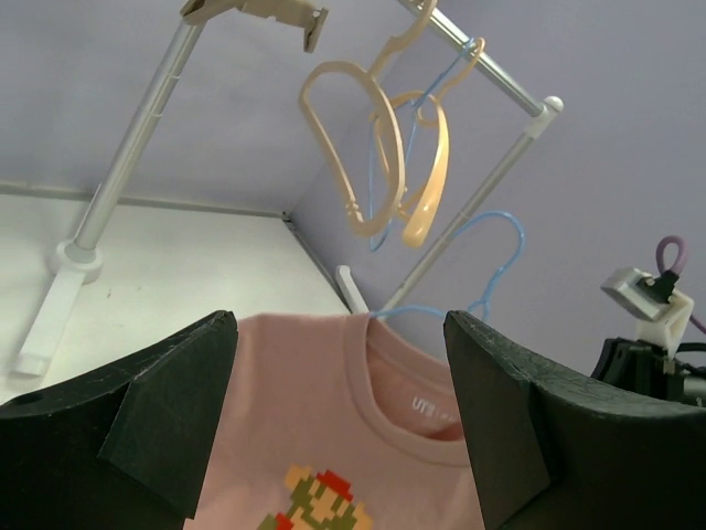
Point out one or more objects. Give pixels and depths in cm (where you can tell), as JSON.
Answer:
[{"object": "rail", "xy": [502, 83], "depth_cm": 57.2}, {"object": "hanger", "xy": [522, 236]}, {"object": "t-shirt", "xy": [332, 419]}]

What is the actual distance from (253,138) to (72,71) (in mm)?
325

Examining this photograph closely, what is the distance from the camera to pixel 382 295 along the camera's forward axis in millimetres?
946

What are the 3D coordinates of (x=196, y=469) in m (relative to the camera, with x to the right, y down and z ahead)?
(-0.042, 0.052, 0.113)

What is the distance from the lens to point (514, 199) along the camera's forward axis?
75.7 cm

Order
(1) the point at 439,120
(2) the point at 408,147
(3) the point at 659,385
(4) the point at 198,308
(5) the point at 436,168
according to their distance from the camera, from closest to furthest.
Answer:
(3) the point at 659,385 → (5) the point at 436,168 → (1) the point at 439,120 → (4) the point at 198,308 → (2) the point at 408,147

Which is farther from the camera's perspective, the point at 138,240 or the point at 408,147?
the point at 408,147

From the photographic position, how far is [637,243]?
0.643 meters

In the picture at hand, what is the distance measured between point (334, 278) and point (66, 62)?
0.617 meters

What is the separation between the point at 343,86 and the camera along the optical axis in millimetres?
877

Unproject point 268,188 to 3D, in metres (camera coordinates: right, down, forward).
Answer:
(-0.198, -0.187, 0.974)

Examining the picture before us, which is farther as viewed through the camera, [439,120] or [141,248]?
[141,248]

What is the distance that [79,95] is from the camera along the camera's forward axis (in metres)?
0.591

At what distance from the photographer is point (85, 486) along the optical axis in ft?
0.222

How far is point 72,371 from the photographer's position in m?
0.472

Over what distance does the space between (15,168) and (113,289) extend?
23.4 centimetres

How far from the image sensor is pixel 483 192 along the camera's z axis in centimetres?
71.1

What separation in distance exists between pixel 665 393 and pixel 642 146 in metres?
0.464
